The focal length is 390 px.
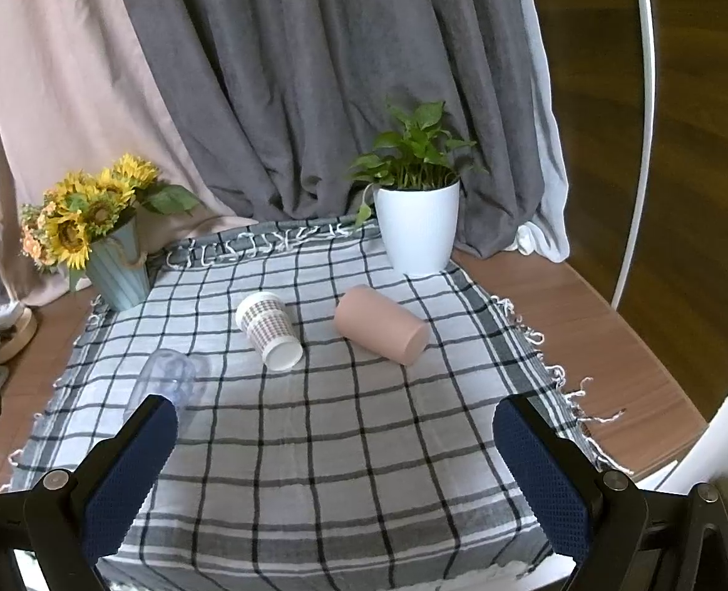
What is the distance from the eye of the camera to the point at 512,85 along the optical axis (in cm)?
50.0

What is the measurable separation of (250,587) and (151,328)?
450mm

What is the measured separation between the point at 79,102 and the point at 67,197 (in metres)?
0.228

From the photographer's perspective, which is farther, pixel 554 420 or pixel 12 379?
pixel 12 379

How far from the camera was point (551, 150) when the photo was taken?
573mm

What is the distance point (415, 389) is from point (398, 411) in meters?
0.037

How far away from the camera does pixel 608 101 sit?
0.418 meters

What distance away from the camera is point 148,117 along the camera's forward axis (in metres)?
0.594

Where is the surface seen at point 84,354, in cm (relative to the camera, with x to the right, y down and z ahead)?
(-46.9, 10.5, 52.4)

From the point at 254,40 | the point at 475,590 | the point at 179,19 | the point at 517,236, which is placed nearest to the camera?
the point at 475,590

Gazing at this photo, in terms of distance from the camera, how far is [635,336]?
45.9cm

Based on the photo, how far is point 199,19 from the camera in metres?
0.489

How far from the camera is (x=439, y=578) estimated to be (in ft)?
0.999

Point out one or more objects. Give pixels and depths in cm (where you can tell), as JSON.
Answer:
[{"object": "paper cup", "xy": [270, 330], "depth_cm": 46.5}, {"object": "clear cup", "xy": [169, 380]}]

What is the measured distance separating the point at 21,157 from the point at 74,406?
516 mm

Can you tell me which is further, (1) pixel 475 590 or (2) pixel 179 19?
(2) pixel 179 19

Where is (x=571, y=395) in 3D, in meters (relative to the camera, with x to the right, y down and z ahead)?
(0.243, 0.116, 0.392)

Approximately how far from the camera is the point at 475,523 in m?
0.293
